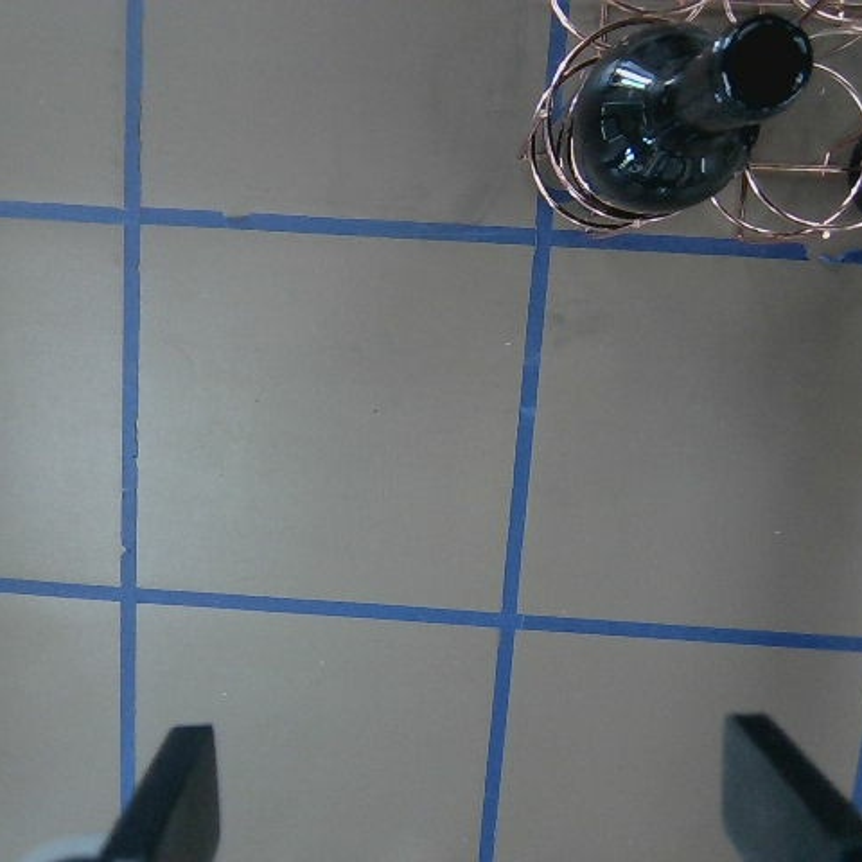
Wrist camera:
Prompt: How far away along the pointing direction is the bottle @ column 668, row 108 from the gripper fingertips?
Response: Approximately 13.7 centimeters

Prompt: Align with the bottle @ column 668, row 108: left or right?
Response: Right

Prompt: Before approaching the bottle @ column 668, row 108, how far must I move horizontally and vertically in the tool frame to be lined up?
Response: Right 7.8 centimeters, up 15.7 centimeters

